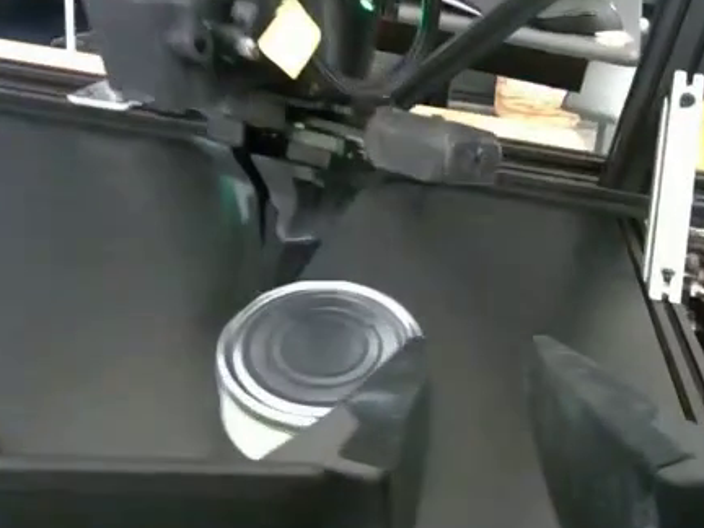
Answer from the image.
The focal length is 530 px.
What depth does the camera see the tin seen at (307, 356) at? Round it.
21 cm
Estimate how far from the lens the surface at (579, 299) is. Round it.
30 cm
How long would a straight line from the surface at (279, 344) to the surface at (507, 162) be? Round it.
29 cm
What's the spatial distance between the surface at (579, 299) and the surface at (292, 139)? Round it.
20 cm
